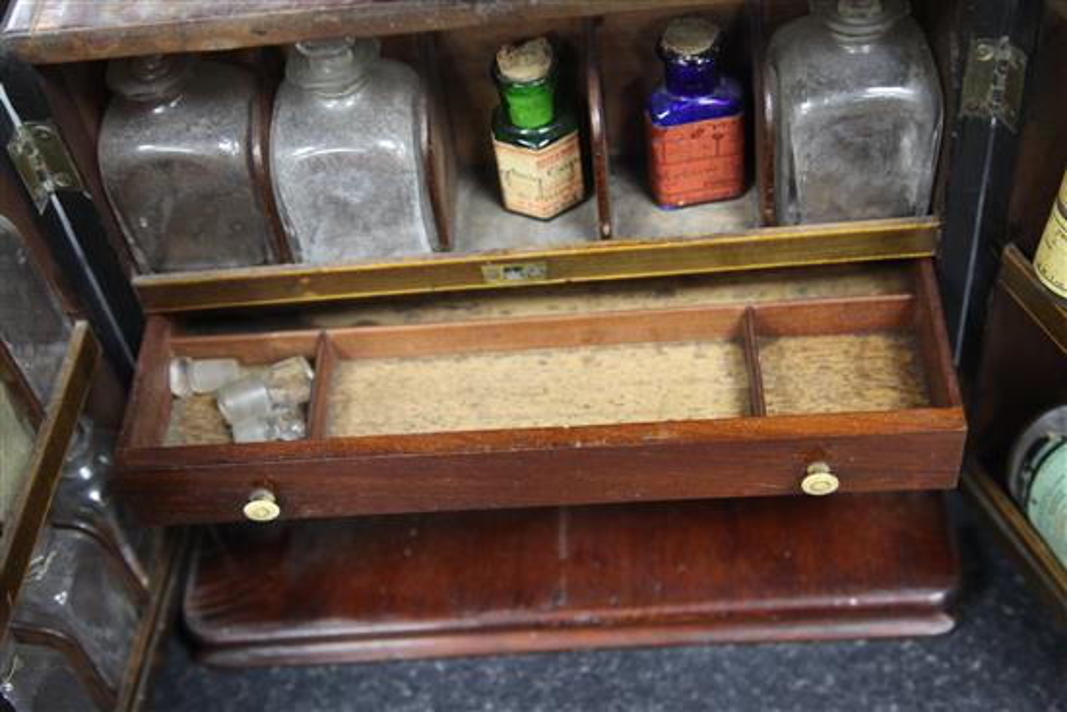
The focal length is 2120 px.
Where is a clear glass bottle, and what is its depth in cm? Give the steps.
Pixel: (352, 154)
Endpoints: (336, 39), (365, 257)
Apparent size = √((365 − 336)² + (257 − 39)²) = 220 px
Real size ≈ 8.7 cm
Distance = focal length × real size / apparent size = 2120 × 8.7 / 220 = 83.8 cm
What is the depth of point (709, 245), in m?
0.852
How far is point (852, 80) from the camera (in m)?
0.822
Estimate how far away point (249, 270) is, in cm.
86.8
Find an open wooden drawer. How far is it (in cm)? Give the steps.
Pixel: (565, 412)
Endpoints: (123, 441), (955, 388)
Apparent size = √((955 − 123)² + (441 − 388)²) = 834 px
Real size ≈ 34.1 cm
Distance = focal length × real size / apparent size = 2120 × 34.1 / 834 = 86.7 cm
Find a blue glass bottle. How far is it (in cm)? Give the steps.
Pixel: (695, 121)
Endpoints: (691, 18), (697, 202)
Apparent size = √((697 − 691)² + (202 − 18)²) = 184 px
Real size ≈ 7.4 cm
Distance = focal length × real size / apparent size = 2120 × 7.4 / 184 = 85.3 cm
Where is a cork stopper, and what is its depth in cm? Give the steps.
Pixel: (689, 35)
Endpoints: (660, 39), (720, 32)
Apparent size = √((720 − 660)² + (39 − 32)²) = 60 px
Real size ≈ 2.4 cm
Distance = focal length × real size / apparent size = 2120 × 2.4 / 60 = 84.8 cm
